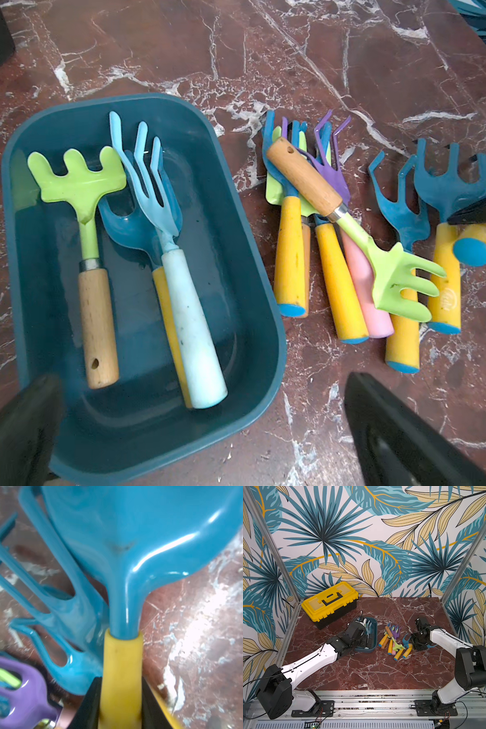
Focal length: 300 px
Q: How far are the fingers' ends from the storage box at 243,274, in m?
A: 0.152
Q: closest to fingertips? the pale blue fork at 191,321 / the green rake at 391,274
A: pale blue fork
